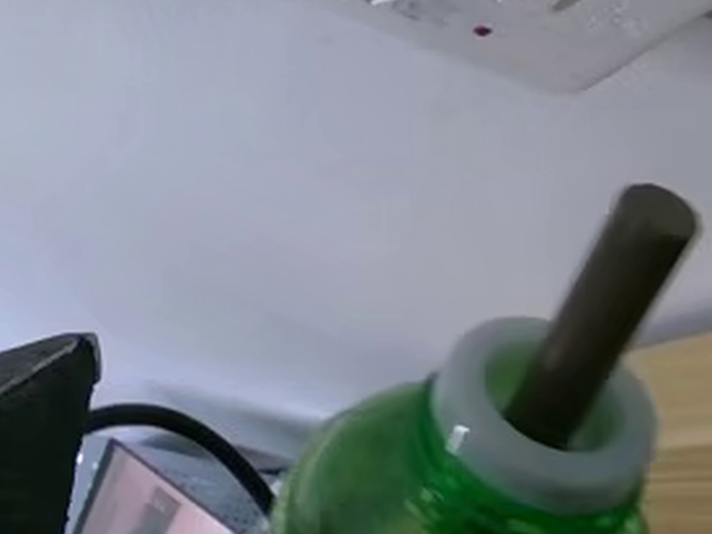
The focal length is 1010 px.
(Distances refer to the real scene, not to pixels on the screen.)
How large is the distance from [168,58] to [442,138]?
0.104 m

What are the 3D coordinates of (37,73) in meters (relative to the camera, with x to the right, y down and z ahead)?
(-0.125, -0.076, 0.393)

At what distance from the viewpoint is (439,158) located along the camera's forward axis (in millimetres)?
397

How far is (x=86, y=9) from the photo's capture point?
333 millimetres

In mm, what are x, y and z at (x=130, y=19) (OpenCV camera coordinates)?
(-75, -82, 333)

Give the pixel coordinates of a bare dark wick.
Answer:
(607, 303)

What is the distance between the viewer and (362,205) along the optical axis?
1.531 feet

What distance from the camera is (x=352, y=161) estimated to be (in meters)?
0.417

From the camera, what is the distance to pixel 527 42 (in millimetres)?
242

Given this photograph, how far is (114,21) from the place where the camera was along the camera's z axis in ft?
1.107

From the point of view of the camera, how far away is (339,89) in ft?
1.167

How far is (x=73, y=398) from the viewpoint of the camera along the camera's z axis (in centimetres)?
9.7
